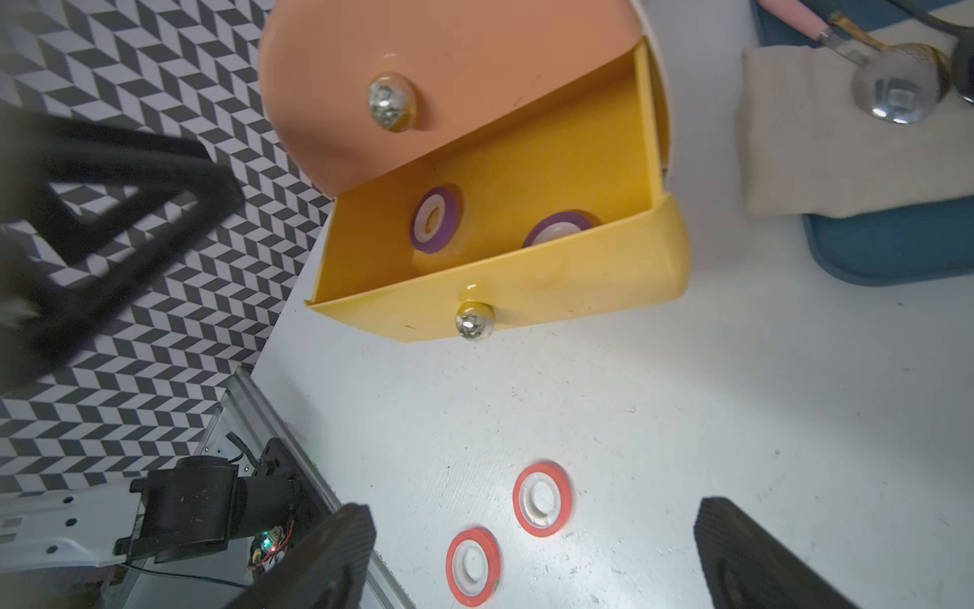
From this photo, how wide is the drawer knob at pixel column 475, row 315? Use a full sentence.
From the image, the width of the drawer knob at pixel column 475, row 315 is estimated at 21 mm.
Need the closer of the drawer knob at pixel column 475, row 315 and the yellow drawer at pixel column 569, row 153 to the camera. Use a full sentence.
Comparing the drawer knob at pixel column 475, row 315 with the yellow drawer at pixel column 569, row 153, the nearer to the camera is the drawer knob.
